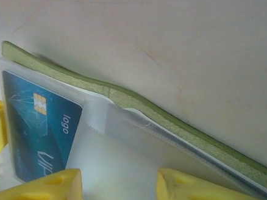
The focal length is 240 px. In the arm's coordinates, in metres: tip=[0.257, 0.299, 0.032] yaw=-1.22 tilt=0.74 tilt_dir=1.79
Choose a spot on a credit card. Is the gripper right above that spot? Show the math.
Credit card: pixel (39, 125)
Going straight down, the gripper lands at: (143, 162)
Offset right in the picture ≈ -0.059 m
Offset up in the picture ≈ 0.002 m
Picture right, in the arm's axes = (cos(yaw), sin(yaw)) = (cos(-1.22), sin(-1.22)) = (0.344, -0.939)
Picture up, in the arm's axes = (-sin(yaw), cos(yaw)) = (0.939, 0.344)
Move = offset right × picture right + offset up × picture up = -0.059 × (0.344, -0.939) + 0.002 × (0.939, 0.344) = (-0.018, 0.056) m
New position = tip + move = (0.257, 0.299) + (-0.018, 0.056) = (0.239, 0.355) m
Distance to move = √((-0.018)² + 0.056²) = 0.059 m
Lined up (within 0.02 m)? 0.059 ≥ 0.02, so no
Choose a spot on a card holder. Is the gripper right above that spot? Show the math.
Card holder: pixel (167, 116)
Going straight down, the gripper lands at: (143, 162)
Offset right in the picture ≈ 0.008 m
Offset up in the picture ≈ 0.024 m
Picture right, in the arm's axes = (cos(yaw), sin(yaw)) = (cos(-1.22), sin(-1.22)) = (0.344, -0.939)
Picture up, in the arm's axes = (-sin(yaw), cos(yaw)) = (0.939, 0.344)
Move = offset right × picture right + offset up × picture up = 0.008 × (0.344, -0.939) + 0.024 × (0.939, 0.344) = (0.025, 0.001) m
New position = tip + move = (0.257, 0.299) + (0.025, 0.001) = (0.282, 0.300) m
Distance to move = √(0.025² + 0.001²) = 0.025 m
Lined up (within 0.02 m)? 0.025 ≥ 0.02, so no
